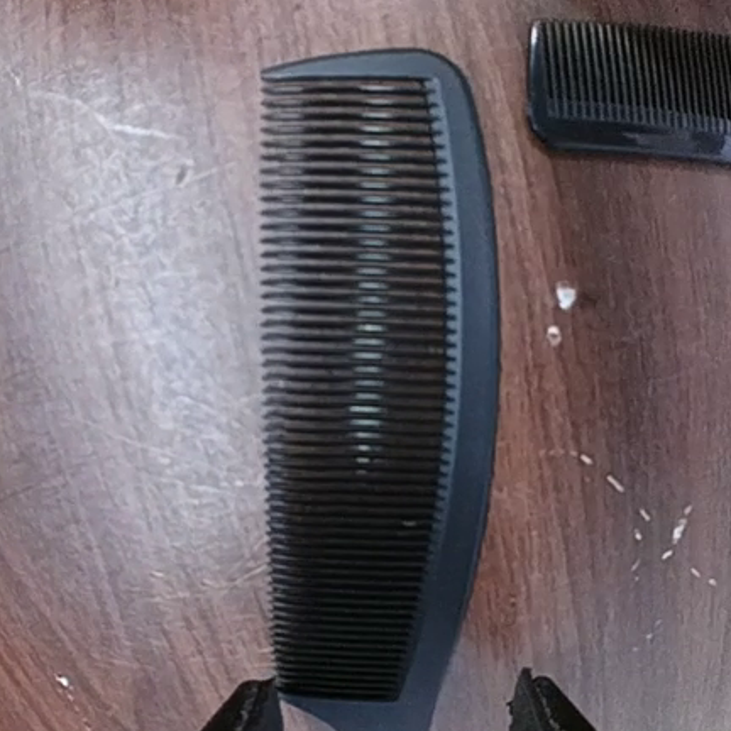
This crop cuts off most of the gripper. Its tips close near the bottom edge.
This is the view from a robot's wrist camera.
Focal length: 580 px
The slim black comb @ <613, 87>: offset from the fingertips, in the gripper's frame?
3.2 cm right, then 10.1 cm up, then 2.4 cm forward
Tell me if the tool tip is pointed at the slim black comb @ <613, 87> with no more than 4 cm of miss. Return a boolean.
false
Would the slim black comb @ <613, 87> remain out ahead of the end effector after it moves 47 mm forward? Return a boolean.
false
